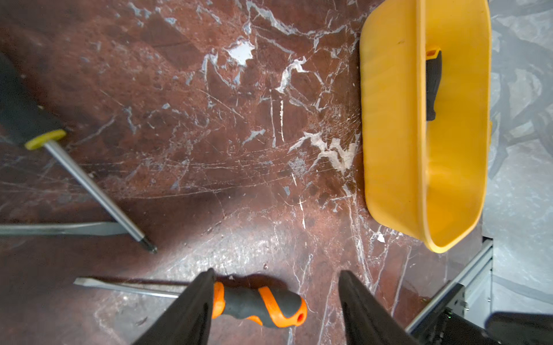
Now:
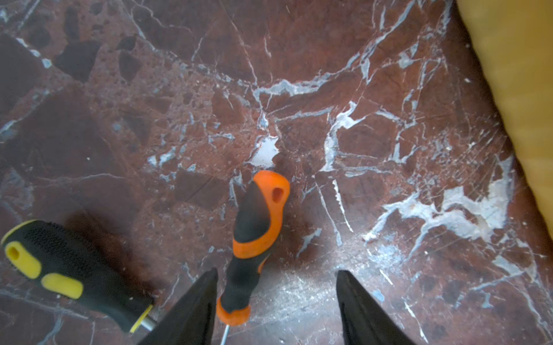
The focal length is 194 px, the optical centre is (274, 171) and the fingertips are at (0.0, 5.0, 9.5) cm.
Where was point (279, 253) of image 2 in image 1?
[230, 135]
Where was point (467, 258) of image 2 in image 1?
[333, 180]
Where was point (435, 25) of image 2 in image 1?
[349, 46]
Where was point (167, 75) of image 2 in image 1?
out of view
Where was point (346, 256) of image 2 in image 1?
[275, 156]
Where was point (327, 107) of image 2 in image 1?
[291, 50]
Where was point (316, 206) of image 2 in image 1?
[266, 112]
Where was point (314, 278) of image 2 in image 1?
[250, 165]
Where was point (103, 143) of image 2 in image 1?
out of view
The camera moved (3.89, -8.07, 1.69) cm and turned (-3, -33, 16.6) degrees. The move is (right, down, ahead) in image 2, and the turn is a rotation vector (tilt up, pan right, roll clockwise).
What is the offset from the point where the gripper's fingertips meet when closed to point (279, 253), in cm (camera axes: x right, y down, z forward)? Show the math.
Match in image 1: (230, 135)
Lens distortion: small
Corrected for the turn = (230, 135) rotated by (3, 33, -16.6) degrees = (333, 121)
Shift in y = 121 − 253 = -132 px
Pixels from centre = 121 − 171 = -50 px
Depth = (focal length × move down − pixels from centre × move ahead) ÷ shift = (194 × (-8.07) − (-50) × 1.69) ÷ (-132) = (-1565.58 − (-84.5)) ÷ (-132) = -1481.08 ÷ (-132) = 11.2 cm
Right of the camera ≈ 0.3 cm
Down from the camera ≈ 4.5 cm
From the fingertips = (right, down, depth) − fingertips = (0.3, 4.5, 11.2) − (0.0, 5.0, 9.5) = (0.3, -0.5, 1.7) cm
Between the fingers? no
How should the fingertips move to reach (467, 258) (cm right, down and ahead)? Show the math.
Match in image 1: (333, 180)
Lens distortion: small
Corrected for the turn = (333, 180) rotated by (3, 33, -16.6) degrees = (501, 124)
Shift in y = 124 − 258 = -134 px
Pixels from centre = 124 − 171 = -47 px
Depth = (focal length × move down − pixels from centre × move ahead) ÷ shift = (194 × (-8.07) − (-47) × 1.69) ÷ (-134) = (-1565.58 − (-79.43)) ÷ (-134) = -1486.15 ÷ (-134) = 11.1 cm
Right of the camera ≈ 11.0 cm
Down from the camera ≈ 4.7 cm
From the fingertips = (right, down, depth) − fingertips = (11.0, 4.7, 11.1) − (0.0, 5.0, 9.5) = (11.0, -0.3, 1.6) cm
Between the fingers? no
